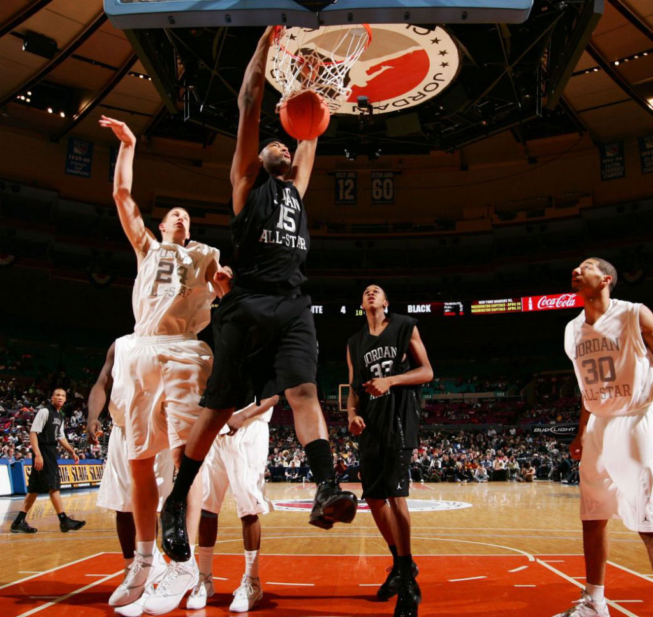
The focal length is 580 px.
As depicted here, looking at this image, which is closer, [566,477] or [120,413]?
[120,413]

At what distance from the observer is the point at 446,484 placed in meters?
19.6

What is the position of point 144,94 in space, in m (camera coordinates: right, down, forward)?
(-6.17, -7.27, 19.61)

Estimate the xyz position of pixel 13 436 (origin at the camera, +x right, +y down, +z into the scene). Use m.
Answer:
(-8.88, 3.64, 16.41)

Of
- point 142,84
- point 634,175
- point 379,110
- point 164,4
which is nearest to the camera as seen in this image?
point 164,4

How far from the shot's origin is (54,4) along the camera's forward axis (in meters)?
15.0

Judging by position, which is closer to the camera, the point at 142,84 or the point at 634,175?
the point at 142,84

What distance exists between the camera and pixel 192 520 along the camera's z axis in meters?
3.79

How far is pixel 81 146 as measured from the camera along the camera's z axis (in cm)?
2405

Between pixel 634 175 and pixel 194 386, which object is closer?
pixel 194 386

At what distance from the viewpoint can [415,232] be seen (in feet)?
92.6

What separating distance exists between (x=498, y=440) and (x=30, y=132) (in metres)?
23.1

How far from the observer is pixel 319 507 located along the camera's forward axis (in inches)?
96.8

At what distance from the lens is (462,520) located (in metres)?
8.80

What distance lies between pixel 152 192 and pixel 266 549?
2278 cm

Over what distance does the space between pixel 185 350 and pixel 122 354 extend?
48cm

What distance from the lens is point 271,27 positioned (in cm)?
334

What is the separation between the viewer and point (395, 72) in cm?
1191

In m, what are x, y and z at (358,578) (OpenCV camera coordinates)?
(0.25, 2.13, 4.57)

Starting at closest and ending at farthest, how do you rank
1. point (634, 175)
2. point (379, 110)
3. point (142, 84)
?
1. point (379, 110)
2. point (142, 84)
3. point (634, 175)

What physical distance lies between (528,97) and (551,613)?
12.2 meters

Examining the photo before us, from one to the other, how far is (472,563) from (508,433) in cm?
2245

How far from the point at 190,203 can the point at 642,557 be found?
81.3 feet
